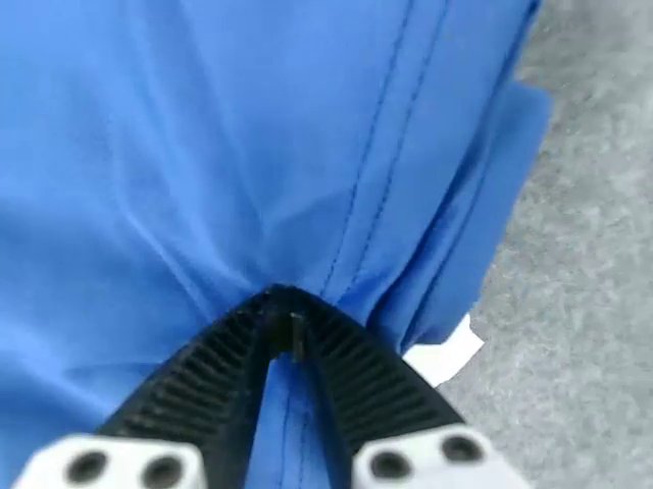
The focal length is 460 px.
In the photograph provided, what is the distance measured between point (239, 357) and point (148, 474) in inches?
1.33

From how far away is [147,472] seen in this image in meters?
0.072

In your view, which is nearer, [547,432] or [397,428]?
[397,428]

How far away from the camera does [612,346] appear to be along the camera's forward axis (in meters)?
0.189

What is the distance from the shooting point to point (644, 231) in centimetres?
17.1

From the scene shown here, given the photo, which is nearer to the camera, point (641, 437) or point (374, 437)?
point (374, 437)

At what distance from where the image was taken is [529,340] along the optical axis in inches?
7.39

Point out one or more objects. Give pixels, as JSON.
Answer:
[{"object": "blue shirt", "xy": [254, 131]}]

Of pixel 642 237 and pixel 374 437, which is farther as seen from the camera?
pixel 642 237

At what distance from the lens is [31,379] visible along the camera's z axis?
0.519ft

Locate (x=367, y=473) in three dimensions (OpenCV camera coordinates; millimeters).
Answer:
(7, 37, 72)

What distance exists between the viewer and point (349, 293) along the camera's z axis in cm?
14.4

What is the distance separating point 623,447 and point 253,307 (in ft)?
0.625

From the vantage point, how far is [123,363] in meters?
0.158

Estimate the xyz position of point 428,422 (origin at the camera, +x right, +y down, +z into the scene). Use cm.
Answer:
(2.0, 3.4, 8.5)

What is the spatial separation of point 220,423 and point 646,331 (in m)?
0.180

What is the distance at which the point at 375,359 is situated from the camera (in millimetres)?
102
